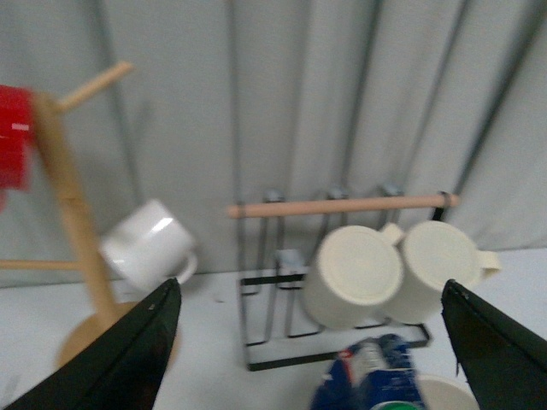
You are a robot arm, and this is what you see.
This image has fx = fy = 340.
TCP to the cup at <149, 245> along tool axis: 175 millimeters.
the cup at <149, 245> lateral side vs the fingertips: Left.
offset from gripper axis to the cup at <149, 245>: Left by 121 millimeters, then down by 113 millimeters.
